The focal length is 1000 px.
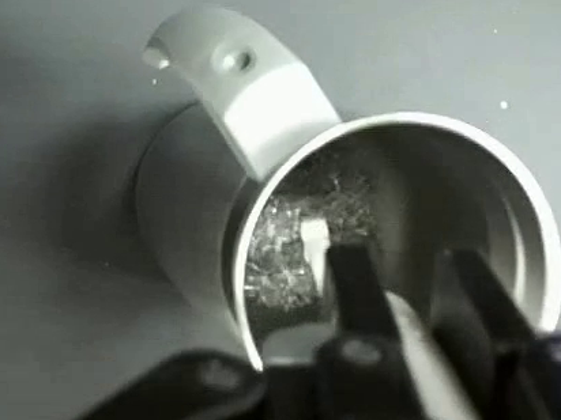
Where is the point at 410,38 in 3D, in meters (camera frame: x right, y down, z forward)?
(0.062, -0.083, 0.486)

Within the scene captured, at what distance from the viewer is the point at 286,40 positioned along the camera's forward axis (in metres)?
0.472

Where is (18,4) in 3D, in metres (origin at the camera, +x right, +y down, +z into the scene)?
(-0.118, -0.093, 0.444)

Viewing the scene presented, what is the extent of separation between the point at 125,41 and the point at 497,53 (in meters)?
0.182

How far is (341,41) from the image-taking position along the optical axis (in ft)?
1.569

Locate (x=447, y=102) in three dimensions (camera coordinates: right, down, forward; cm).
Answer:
(8.1, -5.3, 49.5)

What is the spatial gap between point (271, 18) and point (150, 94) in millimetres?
68

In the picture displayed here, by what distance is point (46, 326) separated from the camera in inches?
18.28

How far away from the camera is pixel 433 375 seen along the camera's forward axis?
0.147 meters

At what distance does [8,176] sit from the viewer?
45.2 centimetres

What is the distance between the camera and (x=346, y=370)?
0.124 meters

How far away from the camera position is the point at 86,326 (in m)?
0.468

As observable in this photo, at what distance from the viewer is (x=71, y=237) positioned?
18.18 inches

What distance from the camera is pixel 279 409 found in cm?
12.4
